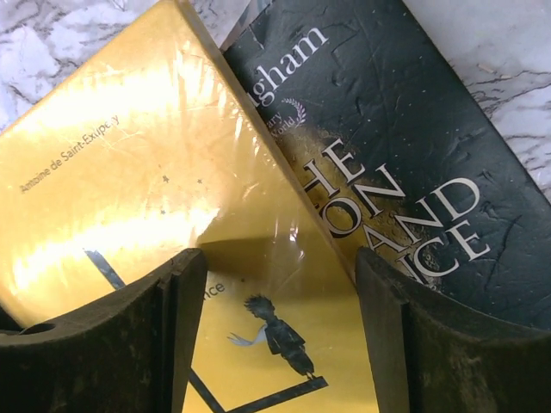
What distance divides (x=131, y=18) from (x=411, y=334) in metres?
0.20

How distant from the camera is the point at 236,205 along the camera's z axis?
0.453 feet

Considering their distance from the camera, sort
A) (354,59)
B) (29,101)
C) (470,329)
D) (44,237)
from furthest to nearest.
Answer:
(29,101), (44,237), (354,59), (470,329)

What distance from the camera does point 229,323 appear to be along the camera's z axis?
0.15 m

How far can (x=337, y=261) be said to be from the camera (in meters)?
0.14

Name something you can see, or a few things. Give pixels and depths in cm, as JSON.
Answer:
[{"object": "black book", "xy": [442, 172], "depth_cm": 13.0}]

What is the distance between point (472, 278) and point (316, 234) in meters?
0.06

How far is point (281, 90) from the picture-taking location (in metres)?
0.14

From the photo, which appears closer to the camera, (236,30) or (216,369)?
(236,30)

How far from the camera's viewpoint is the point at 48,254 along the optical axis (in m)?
0.15

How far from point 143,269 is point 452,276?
0.12 m

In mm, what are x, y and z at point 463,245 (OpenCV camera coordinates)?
(70, 15, 136)

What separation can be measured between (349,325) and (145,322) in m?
0.08

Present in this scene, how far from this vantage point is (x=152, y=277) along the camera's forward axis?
0.11 m

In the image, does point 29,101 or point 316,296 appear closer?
point 316,296

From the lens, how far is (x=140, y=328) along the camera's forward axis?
0.287 feet

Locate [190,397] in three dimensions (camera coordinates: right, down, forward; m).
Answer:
(-0.038, 0.085, 0.168)

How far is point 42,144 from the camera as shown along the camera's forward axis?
0.461 ft
